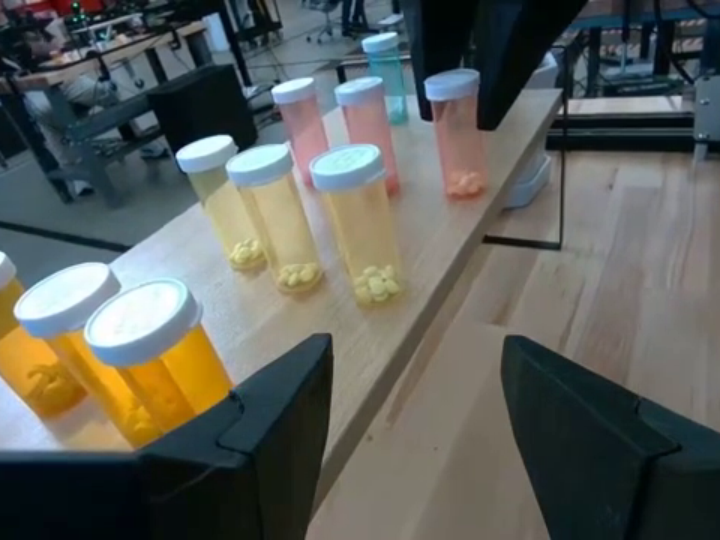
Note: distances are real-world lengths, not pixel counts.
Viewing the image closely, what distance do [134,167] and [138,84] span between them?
584mm

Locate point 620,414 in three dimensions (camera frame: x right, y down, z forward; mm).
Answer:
(37, 21, 68)

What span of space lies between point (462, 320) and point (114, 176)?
3.771 meters

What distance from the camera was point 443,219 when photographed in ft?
0.800

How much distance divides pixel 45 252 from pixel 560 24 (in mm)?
3117

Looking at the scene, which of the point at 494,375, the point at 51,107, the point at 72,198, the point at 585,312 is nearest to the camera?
the point at 494,375

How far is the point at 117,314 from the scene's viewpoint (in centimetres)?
11.7

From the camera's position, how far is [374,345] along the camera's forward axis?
179mm

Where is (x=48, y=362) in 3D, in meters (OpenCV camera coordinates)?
(-0.116, 0.034, 0.185)

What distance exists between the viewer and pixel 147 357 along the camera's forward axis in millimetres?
111

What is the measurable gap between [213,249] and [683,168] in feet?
1.621

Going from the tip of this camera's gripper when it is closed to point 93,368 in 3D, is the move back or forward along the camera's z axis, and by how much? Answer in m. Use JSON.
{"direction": "forward", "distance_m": 0.033}

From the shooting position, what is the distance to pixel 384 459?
0.995ft

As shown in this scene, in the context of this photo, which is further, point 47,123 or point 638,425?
point 47,123

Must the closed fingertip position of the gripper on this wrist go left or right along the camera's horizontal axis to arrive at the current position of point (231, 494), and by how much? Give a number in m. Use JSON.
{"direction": "left", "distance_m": 0.028}

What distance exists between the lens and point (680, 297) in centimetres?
35.5

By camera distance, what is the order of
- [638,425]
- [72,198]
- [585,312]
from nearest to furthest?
[638,425] < [585,312] < [72,198]

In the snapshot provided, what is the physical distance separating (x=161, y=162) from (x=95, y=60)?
0.838 m

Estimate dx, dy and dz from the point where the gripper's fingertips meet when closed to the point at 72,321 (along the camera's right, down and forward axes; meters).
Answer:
(-0.091, -0.006, 0.021)

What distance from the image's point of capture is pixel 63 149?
10.699 ft

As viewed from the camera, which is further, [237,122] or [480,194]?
[237,122]

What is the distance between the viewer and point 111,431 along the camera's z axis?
0.576 ft

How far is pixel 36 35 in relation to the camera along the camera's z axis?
3.035 meters

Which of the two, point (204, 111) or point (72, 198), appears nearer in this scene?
point (204, 111)

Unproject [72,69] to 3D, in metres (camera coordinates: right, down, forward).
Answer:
(-1.640, -1.146, 2.844)

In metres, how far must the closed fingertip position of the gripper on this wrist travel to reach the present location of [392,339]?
0.072

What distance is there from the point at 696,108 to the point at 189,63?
3.978 m
